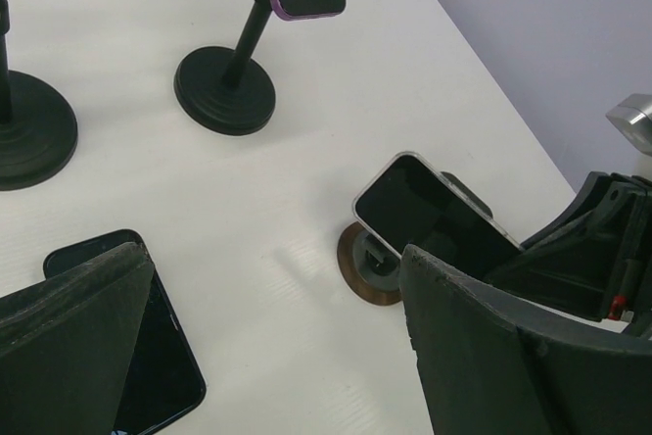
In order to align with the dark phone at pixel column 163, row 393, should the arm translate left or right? left
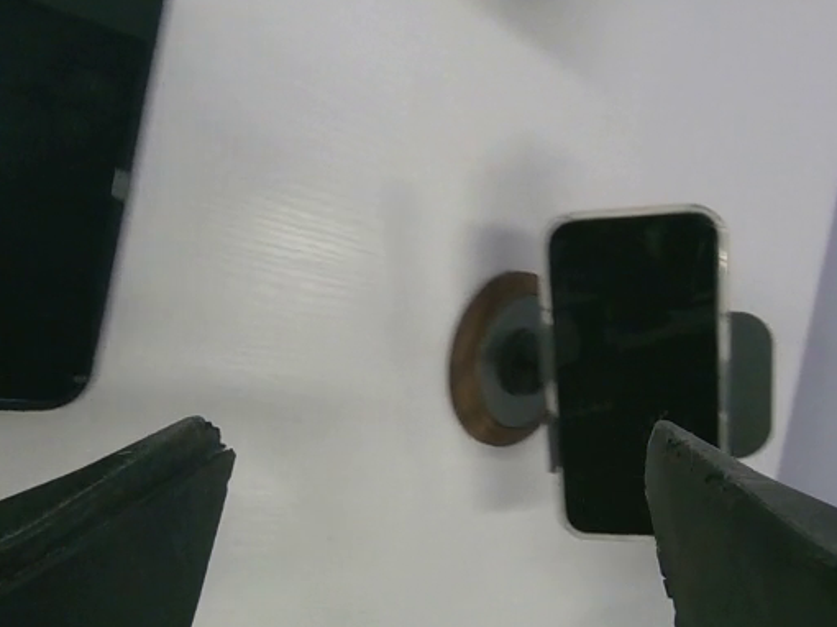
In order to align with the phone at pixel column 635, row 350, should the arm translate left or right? right
